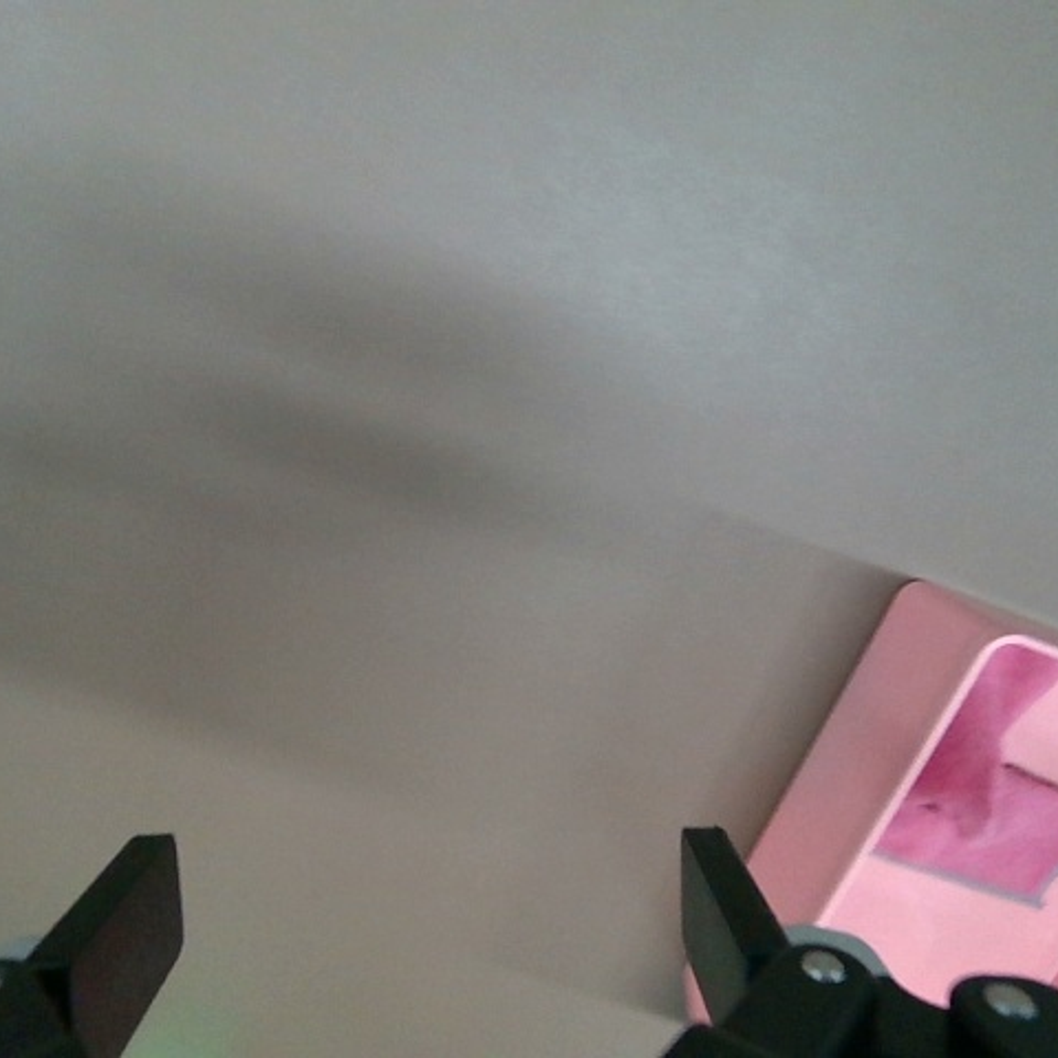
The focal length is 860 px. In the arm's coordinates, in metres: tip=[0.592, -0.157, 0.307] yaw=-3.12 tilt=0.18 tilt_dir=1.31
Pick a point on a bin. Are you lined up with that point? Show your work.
Bin: pixel (865, 739)
Going straight down, the gripper lands at: (493, 480)
Offset right in the picture ≈ 0.194 m
Offset up in the picture ≈ -0.126 m
Picture right, in the arm's axes = (cos(yaw), sin(yaw)) = (cos(-3.12), sin(-3.12)) = (-1.000, -0.022)
Picture up, in the arm's axes = (-sin(yaw), cos(yaw)) = (0.022, -1.000)
Move = offset right · picture right + offset up · picture up = 0.194 · (-1.000, -0.022) + (-0.126) · (0.022, -1.000) = (-0.197, 0.122) m
Target = tip + move = (0.592, -0.157) + (-0.197, 0.122) = (0.395, -0.035) m
Length of the move = √((-0.197)² + 0.122²) = 0.232 m
Lined up (within 0.02 m)? 0.232 ≥ 0.02, so no
